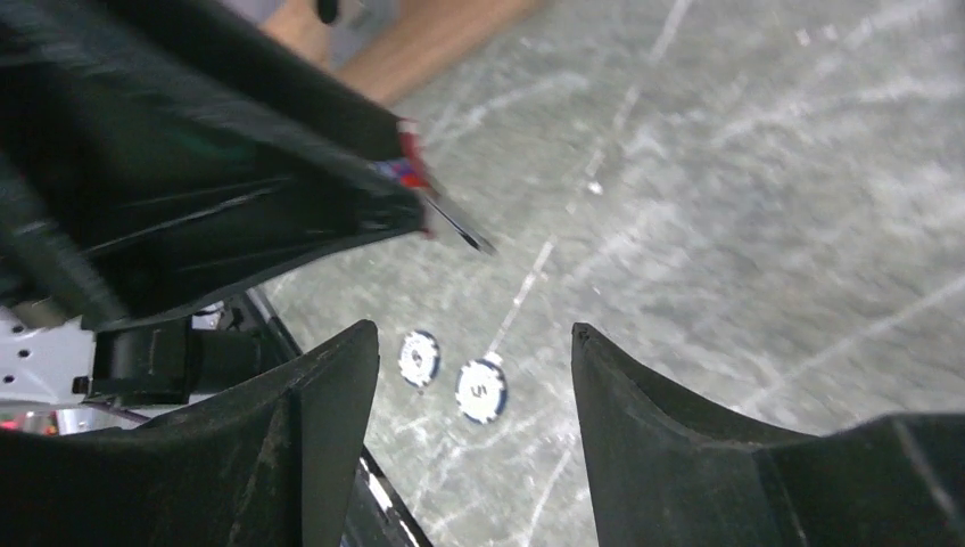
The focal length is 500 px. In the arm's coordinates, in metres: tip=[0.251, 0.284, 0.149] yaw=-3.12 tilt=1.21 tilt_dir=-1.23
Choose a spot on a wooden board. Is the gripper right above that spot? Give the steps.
Wooden board: pixel (444, 27)
Going straight down, the gripper lands at: (657, 353)
Offset right in the picture: about -0.142 m
Offset up in the picture: about 0.255 m
Picture right, in the arm's axes = (cos(yaw), sin(yaw)) = (cos(-3.12), sin(-3.12)) = (-1.000, -0.022)
Picture up, in the arm's axes = (-sin(yaw), cos(yaw)) = (0.022, -1.000)
Move = offset right * picture right + offset up * picture up = -0.142 * (-1.000, -0.022) + 0.255 * (0.022, -1.000) = (0.148, -0.252) m
New position = tip + move = (0.251, 0.284) + (0.148, -0.252) = (0.399, 0.032) m
Length of the move = sqrt(0.148^2 + (-0.252)^2) = 0.292 m
Lined up (within 0.02 m)? 0.292 >= 0.02, so no
